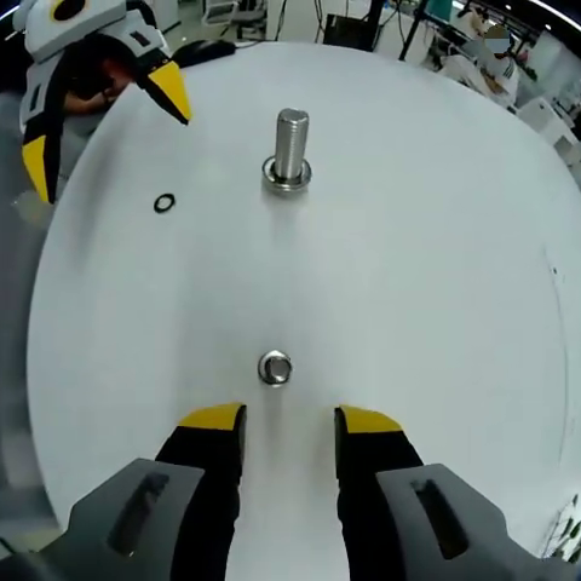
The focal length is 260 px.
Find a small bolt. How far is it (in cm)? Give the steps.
Position in the image: (275, 367)
Edges: (275, 350), (275, 385)
Apparent size = 385 - 350 = 35 px
Real size ≈ 2.1 cm
Distance = focal length × real size / apparent size = 260 × 2.1 / 35 = 15.6 cm
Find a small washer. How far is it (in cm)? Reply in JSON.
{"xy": [166, 203], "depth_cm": 17.8}
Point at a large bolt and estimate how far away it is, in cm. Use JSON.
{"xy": [291, 149], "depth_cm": 14.3}
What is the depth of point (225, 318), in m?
0.155
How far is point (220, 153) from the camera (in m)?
0.195
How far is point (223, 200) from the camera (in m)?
0.180
